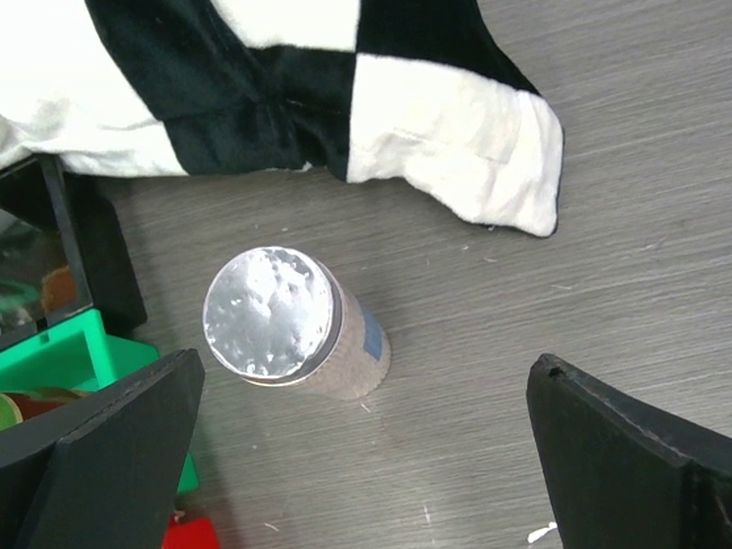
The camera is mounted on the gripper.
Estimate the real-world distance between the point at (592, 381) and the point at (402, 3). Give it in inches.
8.8 inches.
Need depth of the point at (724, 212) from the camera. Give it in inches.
13.8 inches.
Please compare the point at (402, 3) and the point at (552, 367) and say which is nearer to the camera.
The point at (552, 367).
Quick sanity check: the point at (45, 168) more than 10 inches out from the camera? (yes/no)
Yes.
